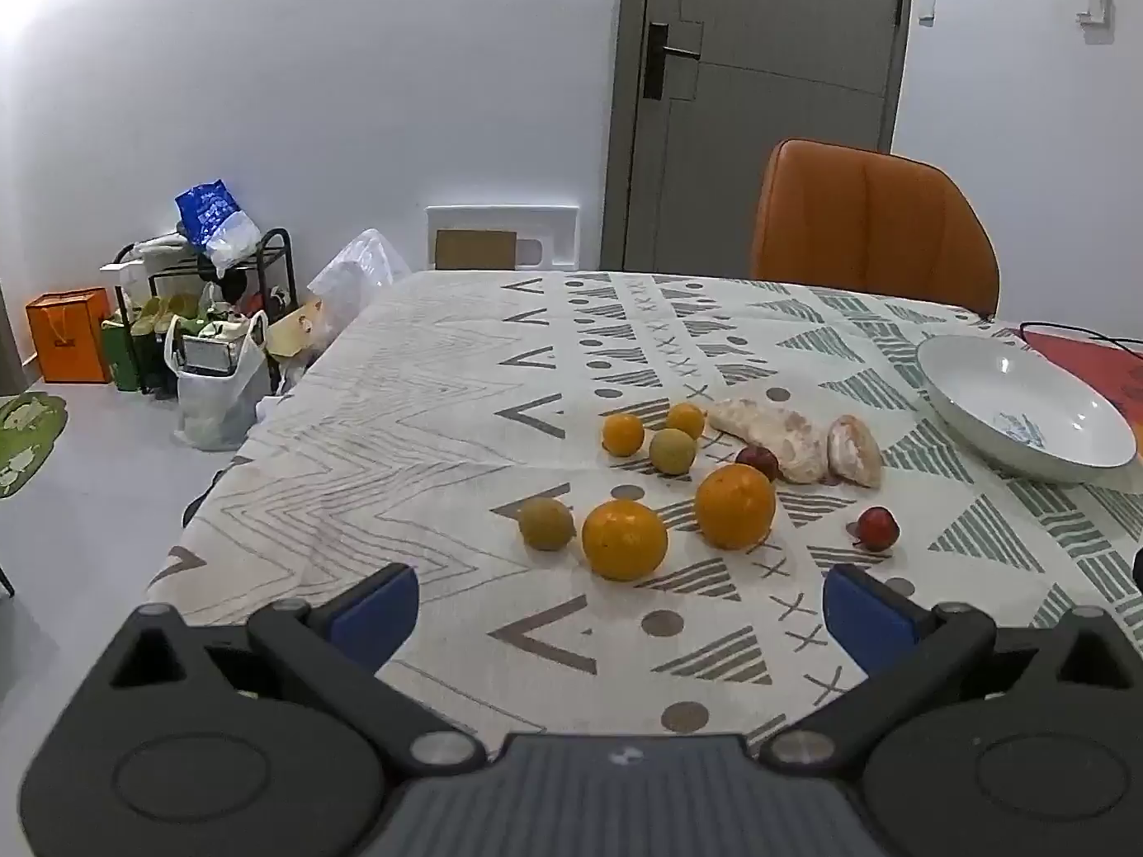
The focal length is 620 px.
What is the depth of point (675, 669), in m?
0.239
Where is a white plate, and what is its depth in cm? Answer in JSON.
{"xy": [1017, 406], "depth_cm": 46.2}
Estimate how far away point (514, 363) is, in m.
0.455
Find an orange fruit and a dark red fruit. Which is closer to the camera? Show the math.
Orange fruit: pixel (622, 536), depth ~ 26.9 cm
Dark red fruit: pixel (875, 529), depth ~ 30.1 cm
Compare the depths: 26.9 < 30.1
Closer: orange fruit
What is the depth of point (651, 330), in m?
0.524
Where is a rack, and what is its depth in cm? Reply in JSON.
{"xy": [265, 253], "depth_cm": 159.8}
